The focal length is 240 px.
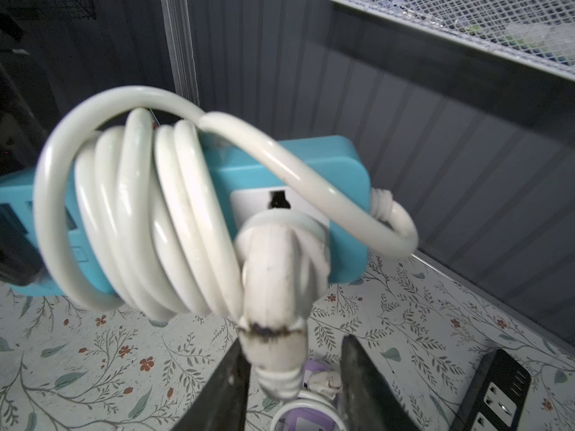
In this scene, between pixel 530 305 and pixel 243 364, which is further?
pixel 530 305

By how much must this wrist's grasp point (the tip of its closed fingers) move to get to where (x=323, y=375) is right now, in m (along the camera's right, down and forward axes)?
(0.038, 0.127, 0.191)

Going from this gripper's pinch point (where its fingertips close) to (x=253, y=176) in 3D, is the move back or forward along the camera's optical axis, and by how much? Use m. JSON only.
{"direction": "back", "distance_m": 0.020}

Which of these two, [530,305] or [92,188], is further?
[530,305]

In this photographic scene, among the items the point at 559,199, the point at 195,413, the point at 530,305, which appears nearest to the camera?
the point at 195,413

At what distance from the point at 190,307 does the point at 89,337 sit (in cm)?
37.5

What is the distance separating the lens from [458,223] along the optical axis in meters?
0.45

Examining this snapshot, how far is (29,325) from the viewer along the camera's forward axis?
34.4 cm

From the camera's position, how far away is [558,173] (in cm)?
32.5

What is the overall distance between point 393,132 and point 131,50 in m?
0.64

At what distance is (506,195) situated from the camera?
37.7cm

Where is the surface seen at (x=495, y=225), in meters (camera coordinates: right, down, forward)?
(0.370, 0.015, 0.410)

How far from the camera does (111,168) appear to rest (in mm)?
77

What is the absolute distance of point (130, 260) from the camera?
7.2 cm

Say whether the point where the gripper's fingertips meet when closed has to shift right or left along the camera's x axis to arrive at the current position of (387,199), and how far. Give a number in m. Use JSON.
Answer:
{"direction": "right", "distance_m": 0.031}

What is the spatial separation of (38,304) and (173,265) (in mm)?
440

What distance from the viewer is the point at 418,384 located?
1.138ft

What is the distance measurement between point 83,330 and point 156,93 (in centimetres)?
39.1

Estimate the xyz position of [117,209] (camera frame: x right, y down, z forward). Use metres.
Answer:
(-0.048, -0.002, 0.072)

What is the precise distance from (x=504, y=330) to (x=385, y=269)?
8.68 inches

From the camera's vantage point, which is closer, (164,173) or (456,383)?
(164,173)

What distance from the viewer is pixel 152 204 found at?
7.4 centimetres

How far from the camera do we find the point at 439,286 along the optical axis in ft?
1.49

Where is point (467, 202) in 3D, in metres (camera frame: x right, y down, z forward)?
(0.327, -0.023, 0.420)

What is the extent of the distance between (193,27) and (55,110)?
2.188 feet

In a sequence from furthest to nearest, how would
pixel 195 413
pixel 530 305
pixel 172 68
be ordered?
pixel 172 68, pixel 530 305, pixel 195 413

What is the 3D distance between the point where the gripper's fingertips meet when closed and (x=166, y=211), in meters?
0.07
